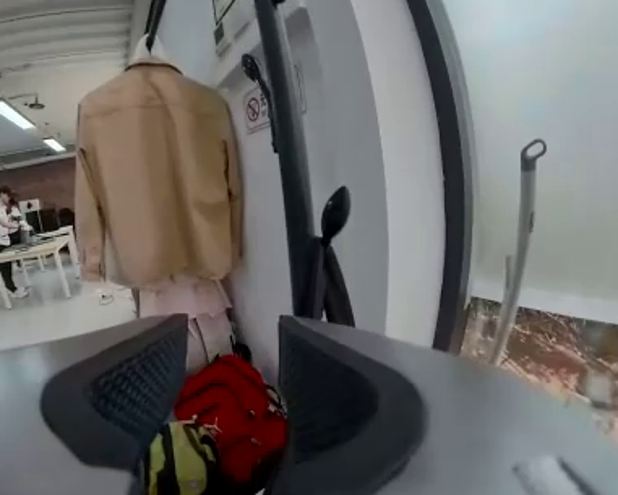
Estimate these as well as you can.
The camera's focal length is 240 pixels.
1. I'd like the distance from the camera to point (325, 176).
499 mm, roughly.
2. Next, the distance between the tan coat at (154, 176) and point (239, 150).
The distance is about 286 mm.
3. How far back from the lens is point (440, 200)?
Maybe 544 mm.
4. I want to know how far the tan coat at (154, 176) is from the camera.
About 619 mm.
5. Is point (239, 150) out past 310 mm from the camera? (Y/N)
Y
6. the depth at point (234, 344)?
I'd say 1065 mm.
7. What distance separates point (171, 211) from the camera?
It's roughly 681 mm from the lens.
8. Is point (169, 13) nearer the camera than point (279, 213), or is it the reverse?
I'd say point (279, 213).
